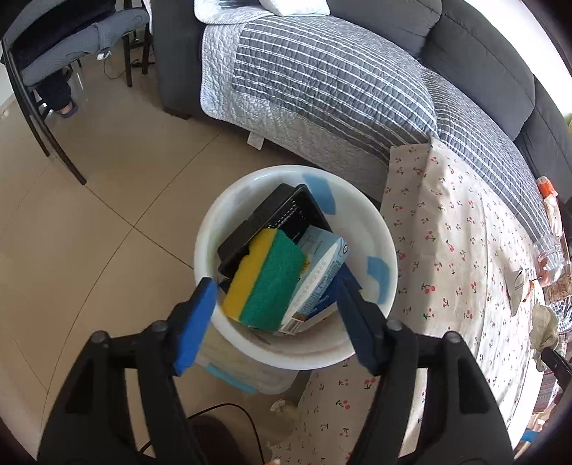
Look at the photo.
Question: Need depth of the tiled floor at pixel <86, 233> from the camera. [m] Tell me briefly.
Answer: Somewhere near 0.413 metres.

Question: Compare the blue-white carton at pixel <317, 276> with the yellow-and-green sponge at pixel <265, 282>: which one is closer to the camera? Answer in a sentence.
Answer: The yellow-and-green sponge is nearer the lens.

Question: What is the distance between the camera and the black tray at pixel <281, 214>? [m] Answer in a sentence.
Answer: I'd estimate 0.210 metres.

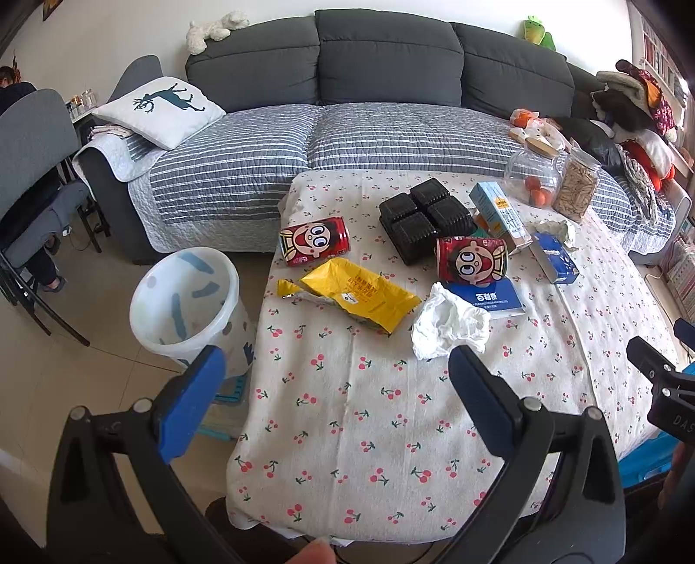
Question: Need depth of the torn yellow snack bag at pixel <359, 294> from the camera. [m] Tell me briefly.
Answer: Somewhere near 0.302 metres.

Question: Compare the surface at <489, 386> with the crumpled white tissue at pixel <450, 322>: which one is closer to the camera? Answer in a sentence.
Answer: The surface at <489, 386> is nearer the lens.

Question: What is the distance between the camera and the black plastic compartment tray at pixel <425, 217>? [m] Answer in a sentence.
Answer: I'd estimate 0.334 metres.

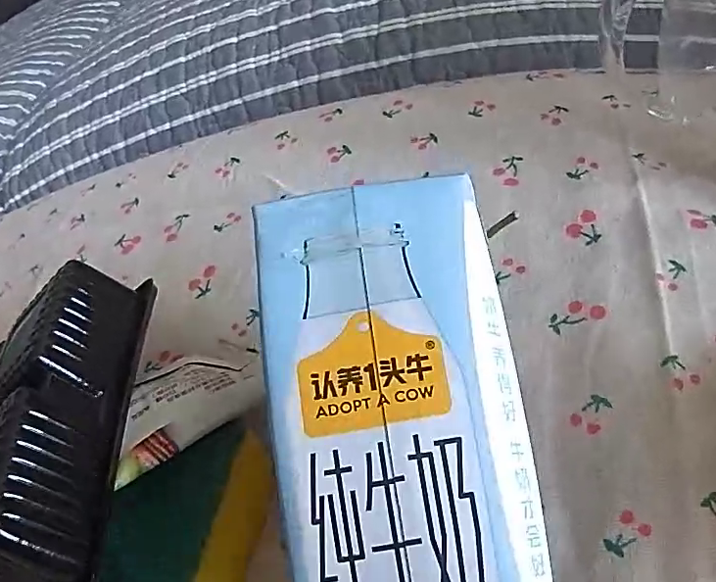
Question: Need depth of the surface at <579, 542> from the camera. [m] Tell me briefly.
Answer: Somewhere near 0.142 metres.

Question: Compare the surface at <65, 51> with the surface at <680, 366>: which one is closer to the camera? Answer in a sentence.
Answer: The surface at <680, 366> is nearer the lens.

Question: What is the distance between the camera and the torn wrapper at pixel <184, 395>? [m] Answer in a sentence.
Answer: I'd estimate 0.168 metres.

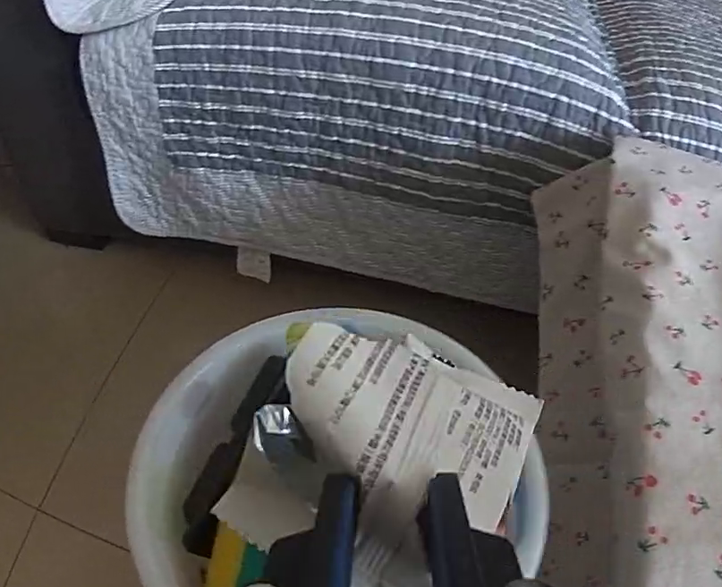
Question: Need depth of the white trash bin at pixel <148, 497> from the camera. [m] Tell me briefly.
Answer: Somewhere near 0.219 metres.

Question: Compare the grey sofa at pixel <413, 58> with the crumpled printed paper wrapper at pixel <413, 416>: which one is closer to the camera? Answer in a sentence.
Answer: The crumpled printed paper wrapper is nearer the lens.

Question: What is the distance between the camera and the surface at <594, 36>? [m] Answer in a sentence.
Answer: I'd estimate 0.462 metres.

